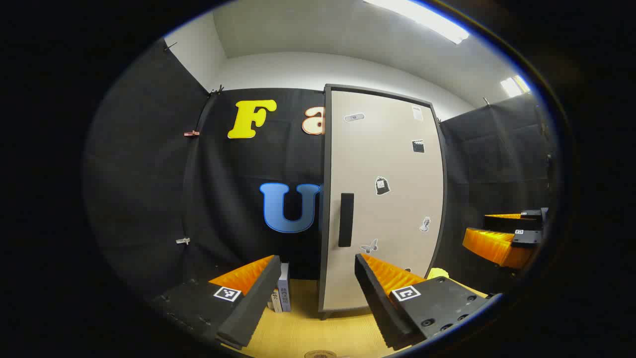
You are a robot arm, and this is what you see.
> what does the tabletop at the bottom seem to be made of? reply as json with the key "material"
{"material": "wood"}
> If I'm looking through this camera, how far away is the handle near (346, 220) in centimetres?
approx. 35.4cm
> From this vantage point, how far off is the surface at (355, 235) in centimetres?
approx. 37.8cm
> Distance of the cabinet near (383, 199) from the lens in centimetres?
approx. 38.3cm
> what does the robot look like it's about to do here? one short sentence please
it looks like the gripper is moving up to a cabinet, maybe to open its door.
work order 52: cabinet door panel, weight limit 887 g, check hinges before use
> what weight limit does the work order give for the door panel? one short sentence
the work order gives a weight limit of 887 g.
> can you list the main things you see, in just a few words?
cabinet, gripper fingers, big letters, black curtains, books, ceiling lights
